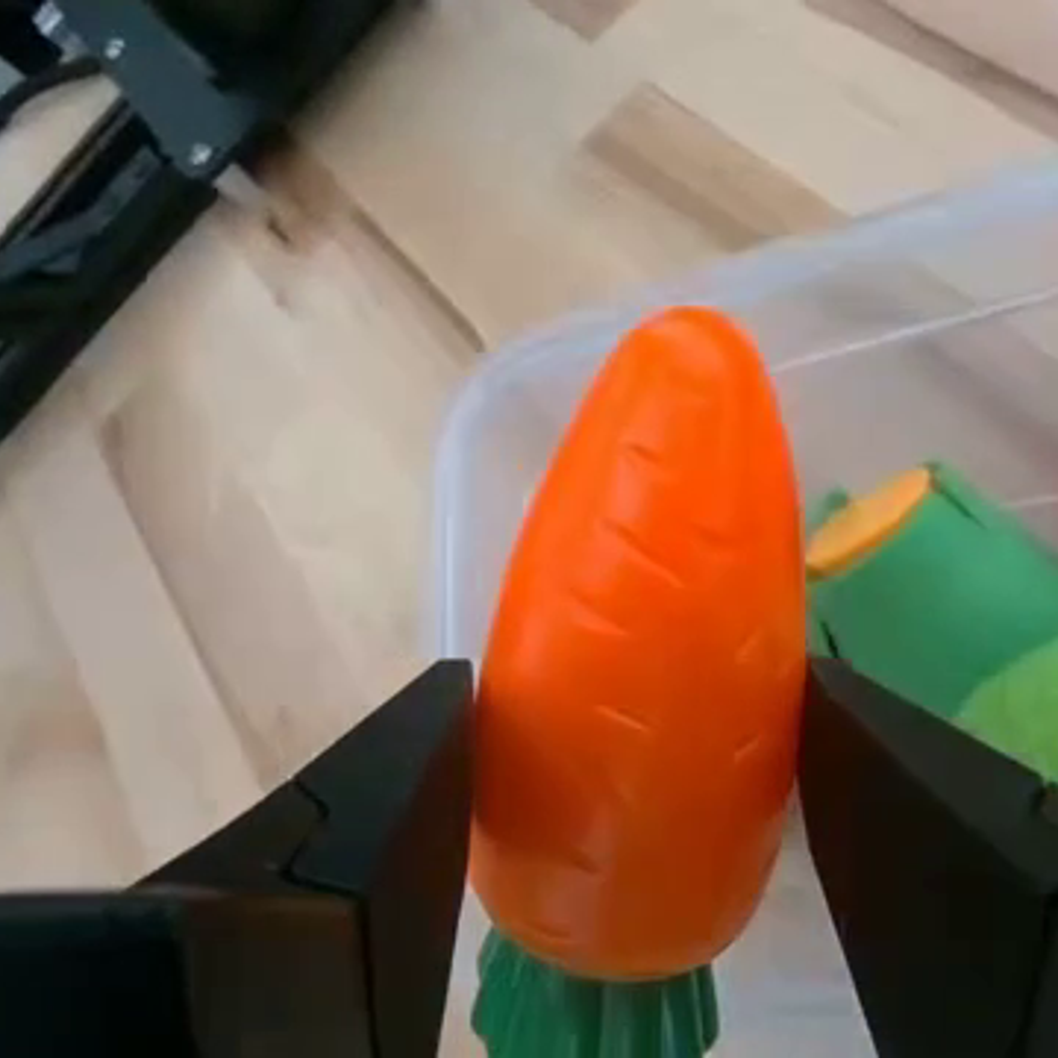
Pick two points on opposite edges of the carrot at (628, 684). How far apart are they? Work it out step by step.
True size: about 3.3 cm
Edges: (478, 678), (801, 691)
Size in pixels = sqrt((801 - 478)^2 + (691 - 678)^2) = 323 px
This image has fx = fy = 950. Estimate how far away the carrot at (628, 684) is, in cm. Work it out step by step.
Depth = focal length * true size / size in pixels = 950 * 3.3 / 323 = 9.7 cm
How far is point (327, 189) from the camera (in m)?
0.356
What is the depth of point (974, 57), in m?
0.253
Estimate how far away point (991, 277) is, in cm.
22.9
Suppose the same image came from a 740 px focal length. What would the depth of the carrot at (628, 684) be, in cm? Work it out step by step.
Depth = focal length * true size / size in pixels = 740 * 3.3 / 323 = 7.6 cm
